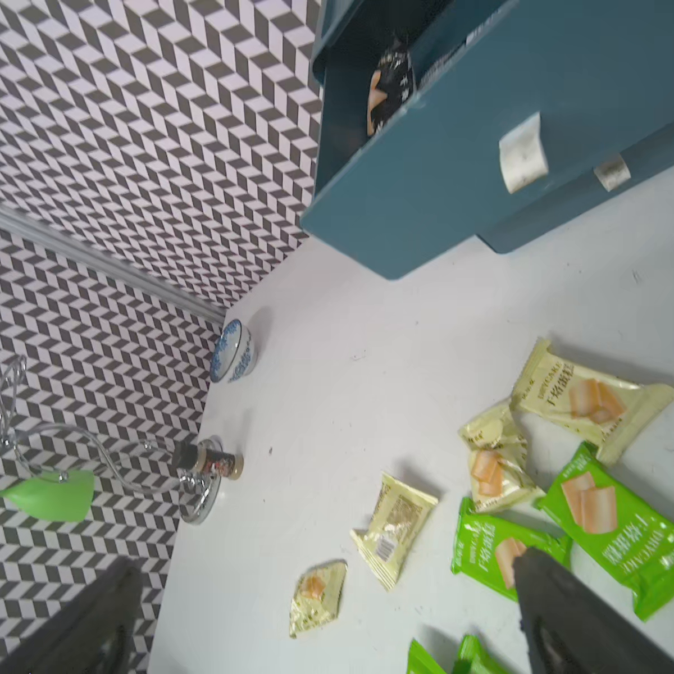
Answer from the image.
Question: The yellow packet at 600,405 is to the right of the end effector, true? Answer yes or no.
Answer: Yes

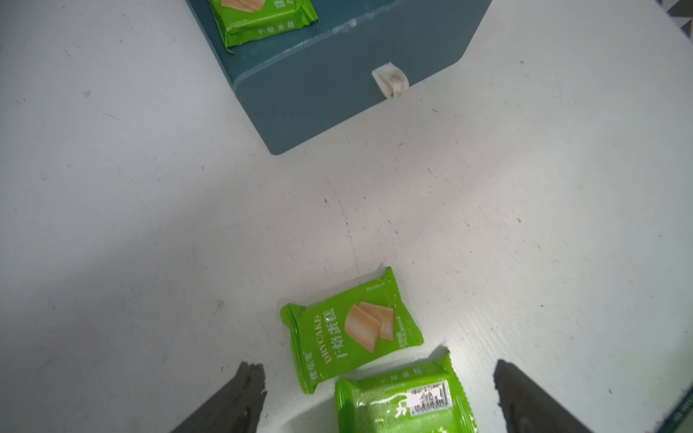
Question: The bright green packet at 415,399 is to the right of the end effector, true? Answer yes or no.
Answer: Yes

